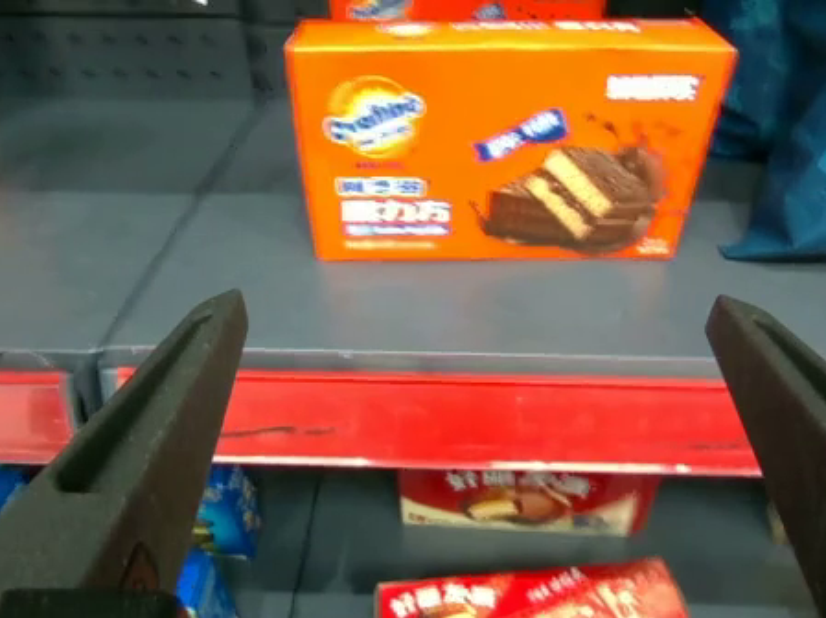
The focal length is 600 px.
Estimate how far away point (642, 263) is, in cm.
30.2
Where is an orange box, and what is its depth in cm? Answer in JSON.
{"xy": [504, 137], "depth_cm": 26.3}
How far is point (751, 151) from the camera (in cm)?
38.0
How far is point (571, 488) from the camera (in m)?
0.61
